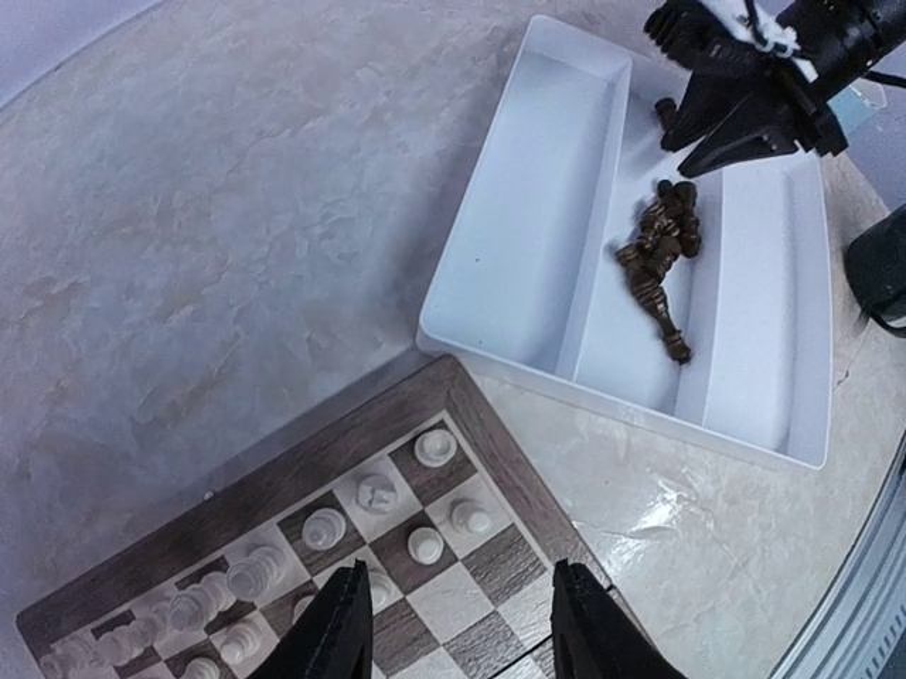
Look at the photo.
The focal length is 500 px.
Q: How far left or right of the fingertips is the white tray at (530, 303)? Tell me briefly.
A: Measured left/right from the fingertips, the white tray at (530, 303) sits 4.3cm to the right.
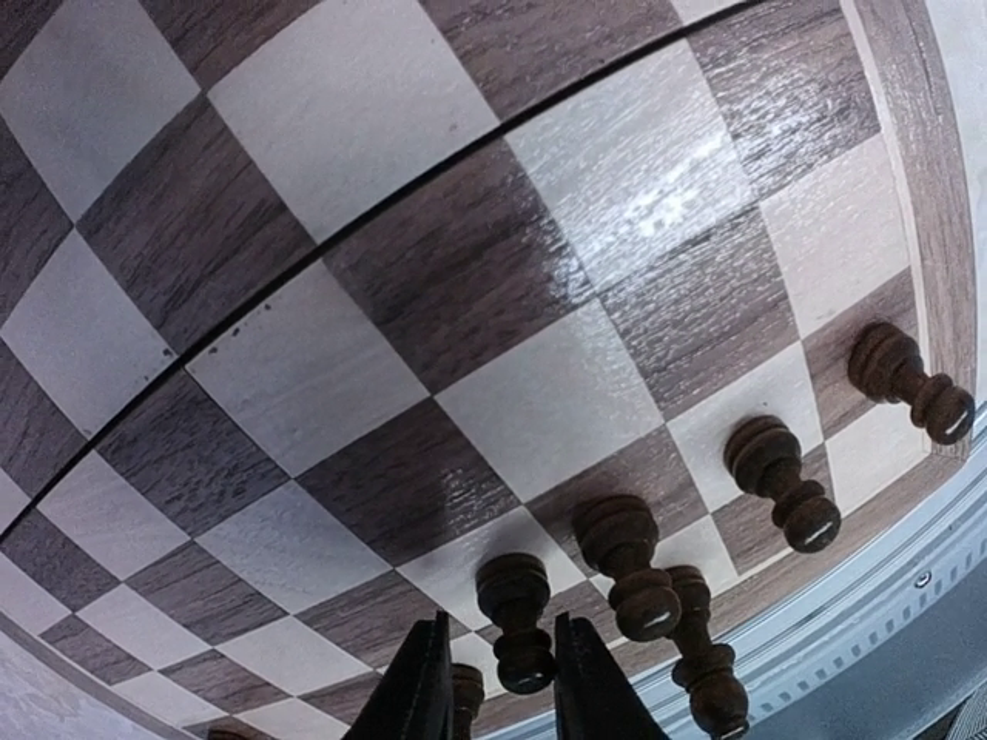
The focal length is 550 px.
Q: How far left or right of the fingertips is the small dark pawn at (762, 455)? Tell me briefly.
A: Measured left/right from the fingertips, the small dark pawn at (762, 455) sits 4.9cm to the right.
